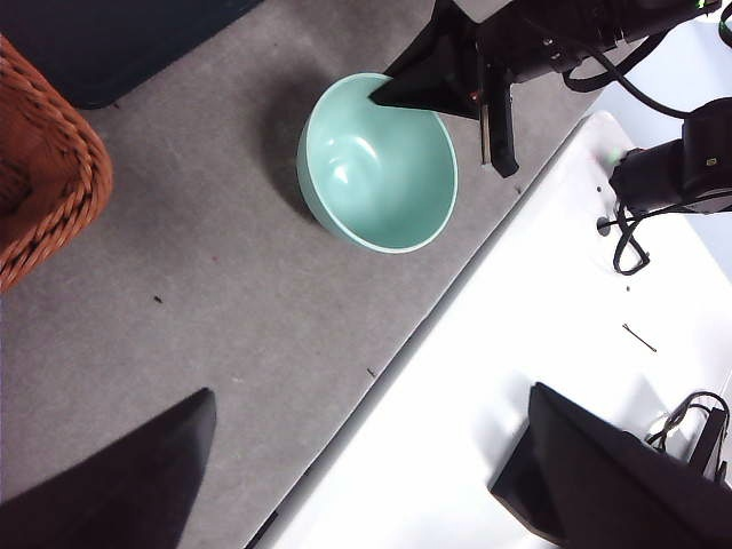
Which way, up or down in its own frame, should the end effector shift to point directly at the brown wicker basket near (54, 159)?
Up.
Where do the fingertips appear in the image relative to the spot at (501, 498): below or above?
Above.
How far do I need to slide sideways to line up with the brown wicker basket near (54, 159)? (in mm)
162 millimetres left.
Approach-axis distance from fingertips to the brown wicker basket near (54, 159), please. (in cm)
Approximately 16.2 centimetres.
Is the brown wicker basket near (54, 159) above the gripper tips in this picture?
Yes.
